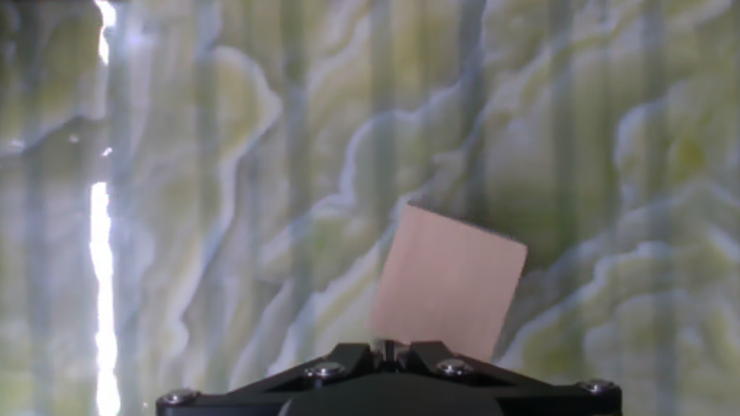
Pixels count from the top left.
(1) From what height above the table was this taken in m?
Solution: It's 0.292 m up.
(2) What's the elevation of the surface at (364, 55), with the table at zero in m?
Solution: Its height is 0.000 m.
